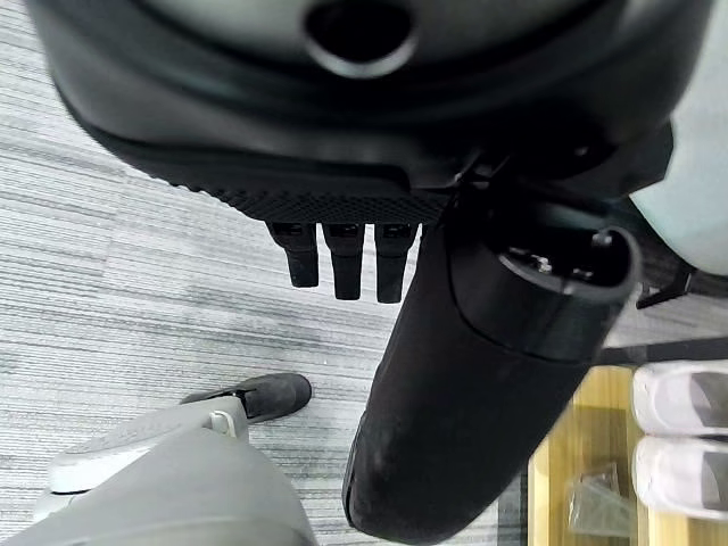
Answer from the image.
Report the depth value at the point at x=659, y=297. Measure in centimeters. around 81.4 cm
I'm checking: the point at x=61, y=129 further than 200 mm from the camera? yes
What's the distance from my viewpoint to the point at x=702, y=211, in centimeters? around 60.8 cm
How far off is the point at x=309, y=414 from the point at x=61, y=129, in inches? around 21.6 in
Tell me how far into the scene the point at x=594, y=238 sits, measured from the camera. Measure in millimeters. around 62 mm
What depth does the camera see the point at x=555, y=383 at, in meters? around 0.064 m
